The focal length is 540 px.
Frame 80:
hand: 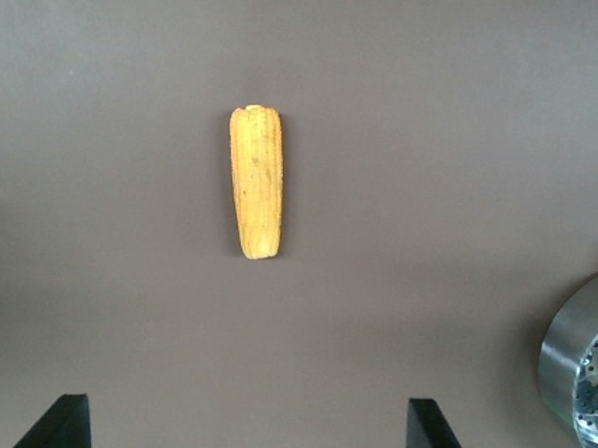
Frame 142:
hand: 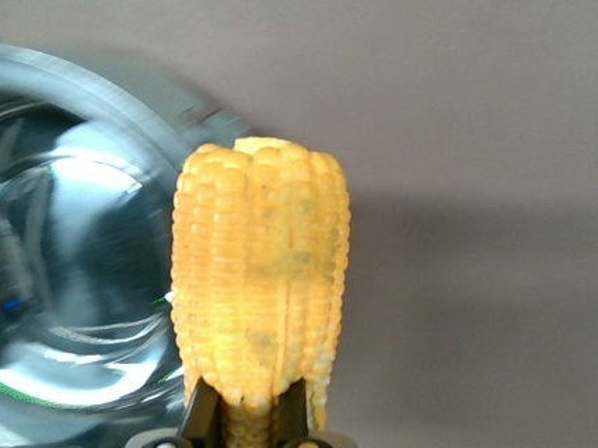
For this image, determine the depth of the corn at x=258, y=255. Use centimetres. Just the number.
14.2
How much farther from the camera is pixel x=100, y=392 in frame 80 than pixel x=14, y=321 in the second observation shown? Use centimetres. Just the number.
28.2
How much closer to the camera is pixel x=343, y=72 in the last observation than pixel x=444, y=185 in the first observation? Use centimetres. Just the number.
24.6
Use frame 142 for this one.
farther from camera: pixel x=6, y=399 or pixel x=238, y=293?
pixel x=6, y=399
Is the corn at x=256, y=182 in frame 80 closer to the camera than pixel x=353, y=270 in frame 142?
no
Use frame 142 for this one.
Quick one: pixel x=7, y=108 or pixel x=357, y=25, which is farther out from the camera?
pixel x=357, y=25
